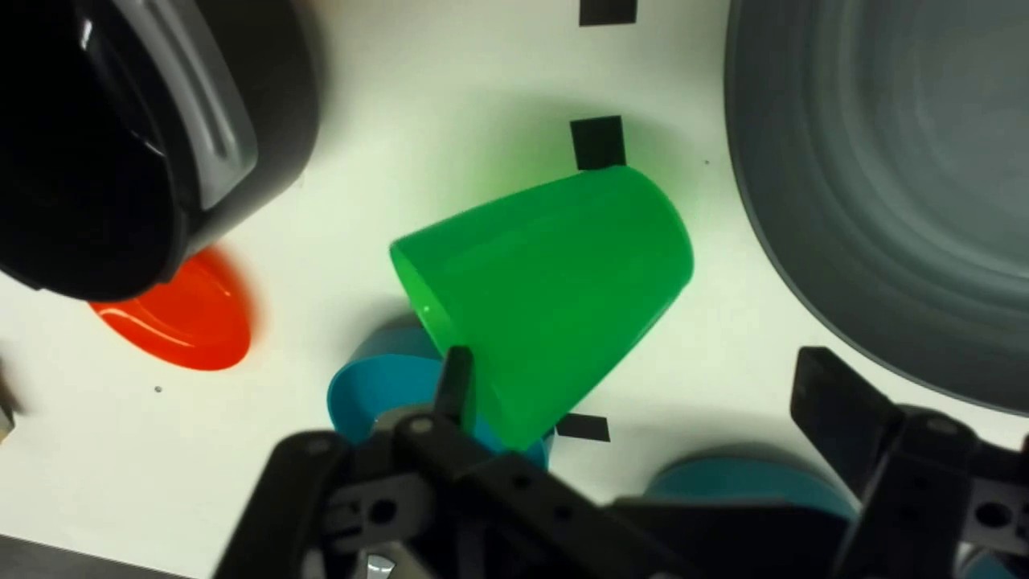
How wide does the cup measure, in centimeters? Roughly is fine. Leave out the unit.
6

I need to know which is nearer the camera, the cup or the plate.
cup

